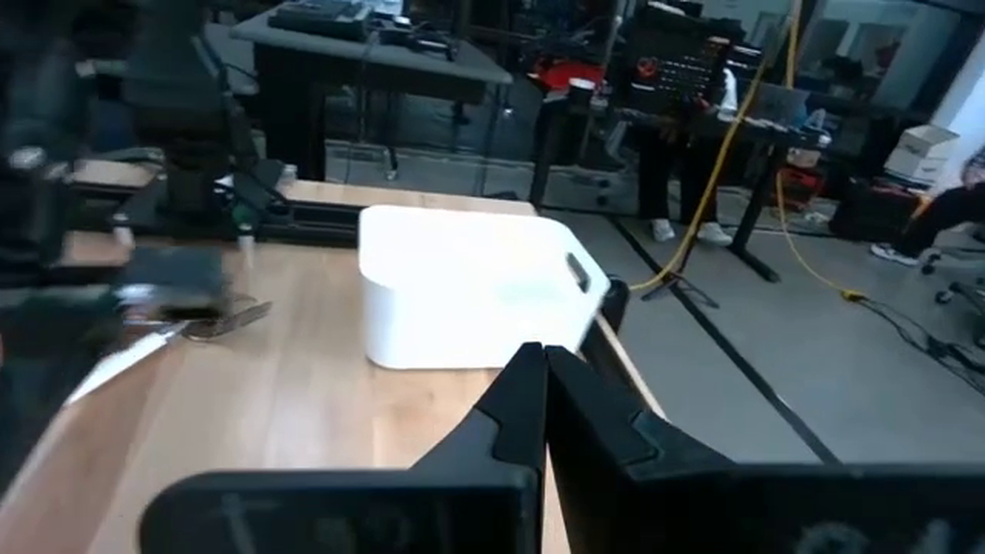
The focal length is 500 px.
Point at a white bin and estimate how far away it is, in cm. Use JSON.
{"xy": [442, 325], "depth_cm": 36.6}
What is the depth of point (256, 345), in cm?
38.4
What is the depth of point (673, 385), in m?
1.868
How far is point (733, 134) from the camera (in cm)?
231.2
